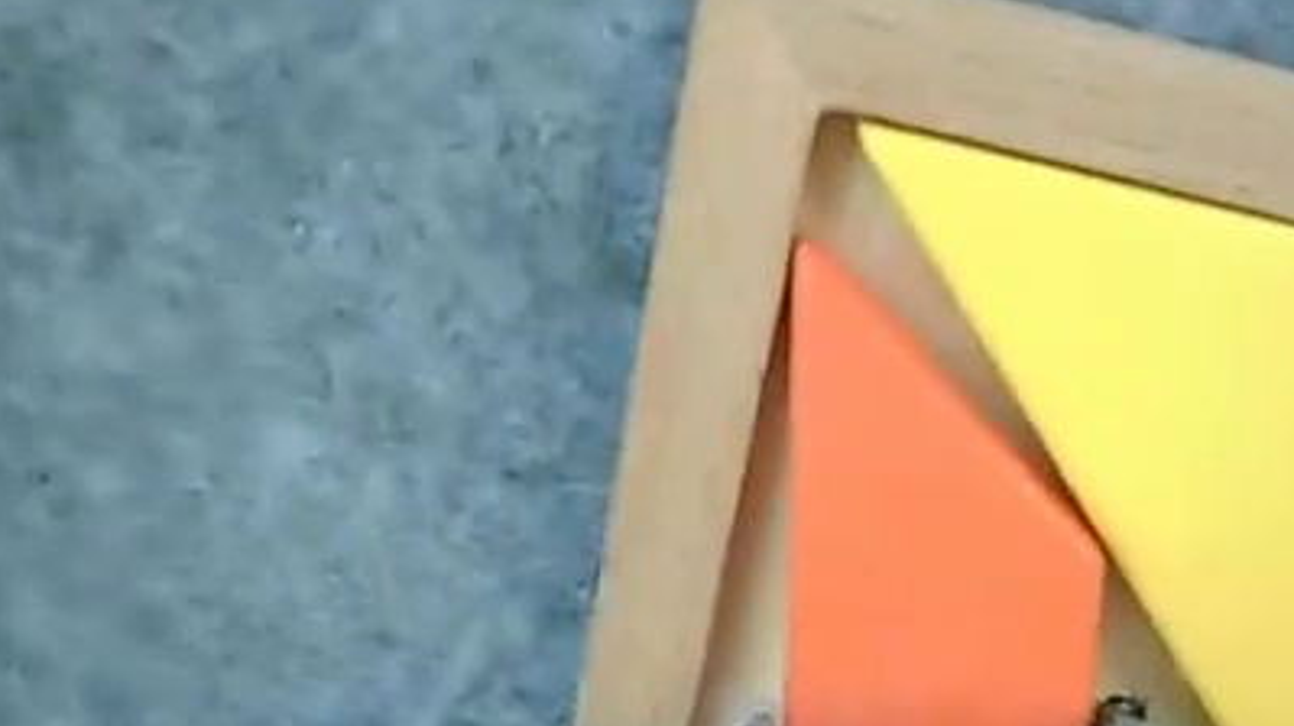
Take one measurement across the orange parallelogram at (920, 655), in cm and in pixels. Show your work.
Real span ≈ 2.6 cm
Edges: (786, 654), (1098, 658)
Span in pixels = √((1098 − 786)² + (658 − 654)²) = 312 px
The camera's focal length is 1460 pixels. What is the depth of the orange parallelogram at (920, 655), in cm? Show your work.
Distance = focal length × real span / span in pixels = 1460 × 2.6 / 312 = 12.2 cm
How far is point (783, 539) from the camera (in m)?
0.125
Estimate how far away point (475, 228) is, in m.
0.118
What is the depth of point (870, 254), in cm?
11.5
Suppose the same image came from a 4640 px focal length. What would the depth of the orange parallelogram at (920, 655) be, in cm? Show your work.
Distance = focal length × real span / span in pixels = 4640 × 2.6 / 312 = 38.7 cm
